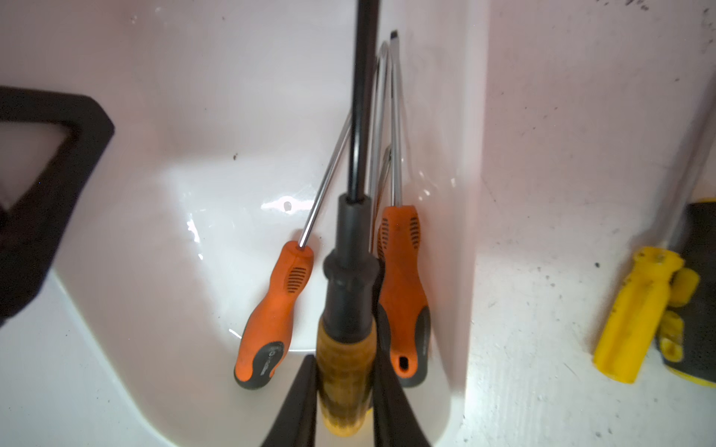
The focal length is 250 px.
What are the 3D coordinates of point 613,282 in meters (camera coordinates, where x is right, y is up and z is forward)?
(0.151, -0.031, 0.143)

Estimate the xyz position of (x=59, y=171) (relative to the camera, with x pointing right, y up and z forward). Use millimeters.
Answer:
(-108, 18, 93)

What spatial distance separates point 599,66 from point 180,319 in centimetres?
28.0

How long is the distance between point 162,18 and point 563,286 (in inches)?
10.39

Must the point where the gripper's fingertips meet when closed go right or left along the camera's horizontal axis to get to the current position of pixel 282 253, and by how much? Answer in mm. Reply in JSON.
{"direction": "left", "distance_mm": 40}

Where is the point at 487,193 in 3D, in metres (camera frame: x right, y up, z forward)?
(0.086, 0.017, 0.157)

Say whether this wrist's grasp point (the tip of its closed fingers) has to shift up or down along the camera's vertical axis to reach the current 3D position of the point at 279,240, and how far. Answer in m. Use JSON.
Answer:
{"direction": "up", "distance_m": 0.040}

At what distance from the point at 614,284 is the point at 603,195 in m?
0.05

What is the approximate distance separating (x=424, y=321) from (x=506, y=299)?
6.5 centimetres

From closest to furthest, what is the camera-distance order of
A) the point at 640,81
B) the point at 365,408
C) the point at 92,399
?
the point at 365,408, the point at 640,81, the point at 92,399

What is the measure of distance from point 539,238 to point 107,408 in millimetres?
395

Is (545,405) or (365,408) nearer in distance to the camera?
(365,408)

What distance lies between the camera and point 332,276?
76 millimetres

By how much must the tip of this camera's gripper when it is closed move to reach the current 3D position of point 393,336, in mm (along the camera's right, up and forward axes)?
(22, -3, 33)

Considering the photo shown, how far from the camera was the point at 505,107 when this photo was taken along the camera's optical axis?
153 mm

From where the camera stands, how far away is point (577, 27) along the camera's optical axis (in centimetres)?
14.4

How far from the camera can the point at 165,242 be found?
146mm

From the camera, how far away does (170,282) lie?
0.486 feet

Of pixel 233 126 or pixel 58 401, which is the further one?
pixel 58 401

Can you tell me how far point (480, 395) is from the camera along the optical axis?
0.16 meters

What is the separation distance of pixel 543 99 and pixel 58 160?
9.31 inches

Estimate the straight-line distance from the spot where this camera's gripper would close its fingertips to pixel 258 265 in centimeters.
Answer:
9.8

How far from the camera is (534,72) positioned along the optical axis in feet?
0.49

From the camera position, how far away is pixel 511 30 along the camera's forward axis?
15.1 centimetres

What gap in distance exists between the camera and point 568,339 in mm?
149

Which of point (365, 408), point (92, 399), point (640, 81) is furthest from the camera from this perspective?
point (92, 399)
